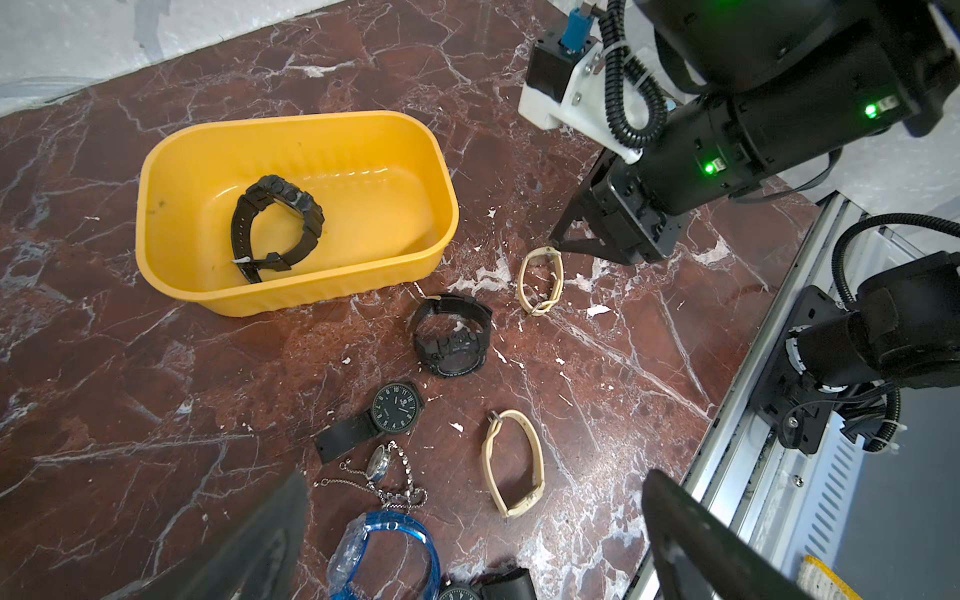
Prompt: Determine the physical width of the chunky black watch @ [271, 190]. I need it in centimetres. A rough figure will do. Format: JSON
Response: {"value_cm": 8}

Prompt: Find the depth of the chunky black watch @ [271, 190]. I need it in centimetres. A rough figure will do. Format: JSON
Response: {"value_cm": 30}

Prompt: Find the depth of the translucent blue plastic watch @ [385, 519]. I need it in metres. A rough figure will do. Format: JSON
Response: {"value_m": 0.24}

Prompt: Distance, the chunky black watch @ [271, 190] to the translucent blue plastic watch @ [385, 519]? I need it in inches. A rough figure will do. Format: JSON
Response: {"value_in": 11}

